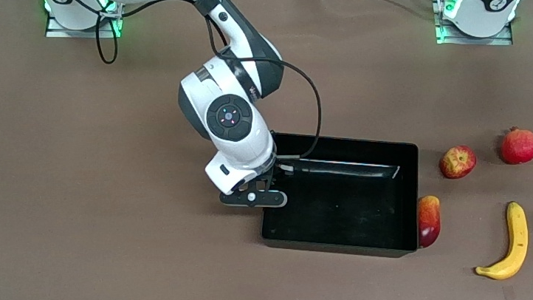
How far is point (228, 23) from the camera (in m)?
0.736
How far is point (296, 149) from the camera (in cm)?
112.2
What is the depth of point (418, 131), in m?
1.171
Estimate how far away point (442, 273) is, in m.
1.056
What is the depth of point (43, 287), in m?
1.047
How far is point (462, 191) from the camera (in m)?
1.119
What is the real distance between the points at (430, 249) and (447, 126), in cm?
31.5
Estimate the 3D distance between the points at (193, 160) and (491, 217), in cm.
70.2
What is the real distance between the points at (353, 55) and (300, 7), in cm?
19.3
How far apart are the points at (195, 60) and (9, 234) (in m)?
0.605
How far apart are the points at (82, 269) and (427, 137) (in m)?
0.856
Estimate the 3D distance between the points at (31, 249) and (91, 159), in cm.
24.4
